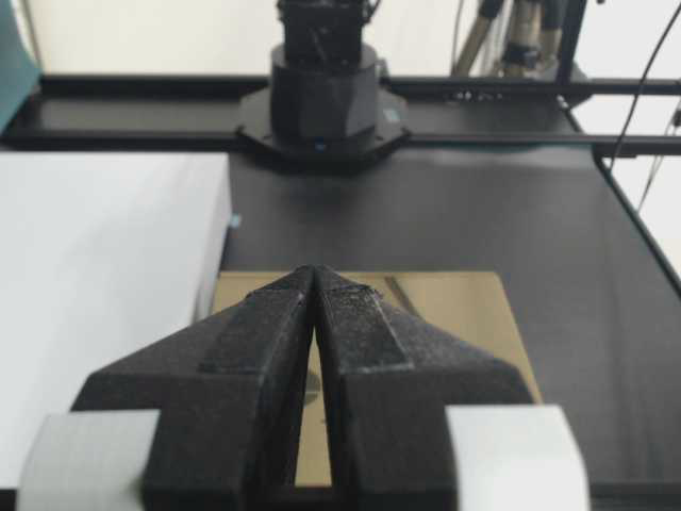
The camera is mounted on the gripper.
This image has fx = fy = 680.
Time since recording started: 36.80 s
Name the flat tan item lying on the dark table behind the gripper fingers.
A cardboard-like sheet
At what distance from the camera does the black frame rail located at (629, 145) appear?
28.6 inches
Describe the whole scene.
A closed black gripper with white parts near its base points out over a dark tabletop, where a flat tan sheet has a thin dark item on it. A large white, flat-topped object sits on the left. At the back, a dark round pedestal stands by black frame rails in front of a pale background.
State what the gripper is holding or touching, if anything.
The gripper's fingers are closed together and do not appear to be holding anything.
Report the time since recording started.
The time since recording started is 36.80 s.
